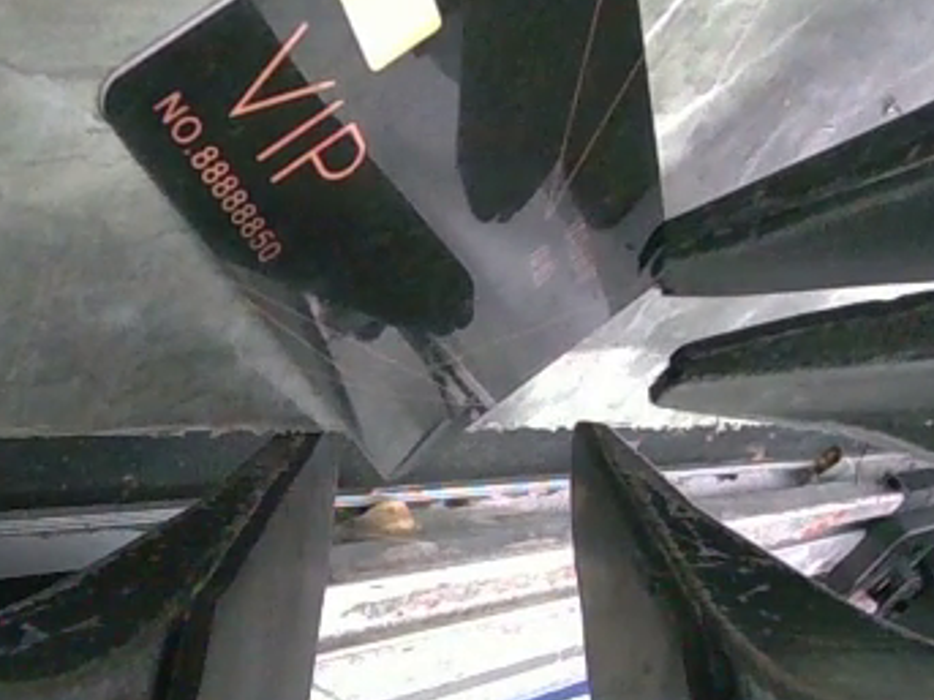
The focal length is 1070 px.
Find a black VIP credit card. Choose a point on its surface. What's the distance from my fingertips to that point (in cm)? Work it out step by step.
Where the fingertips would meet: at (469, 441), depth ≈ 14.9 cm
Black VIP credit card: at (404, 137), depth ≈ 11.2 cm
Forward = object depth - fingertip depth = 11.2 - 14.9 = -3.7 cm
Right of the fingertips ≈ -0.7 cm
Down from the fingertips ≈ -3.6 cm
Straight-line distance = √(forward² + right² + down²) = √((-3.7)² + (-0.7)² + (-3.6)²) = 5.2 cm
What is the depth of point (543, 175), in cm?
13.0
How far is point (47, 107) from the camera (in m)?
0.086
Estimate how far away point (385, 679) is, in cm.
21.1
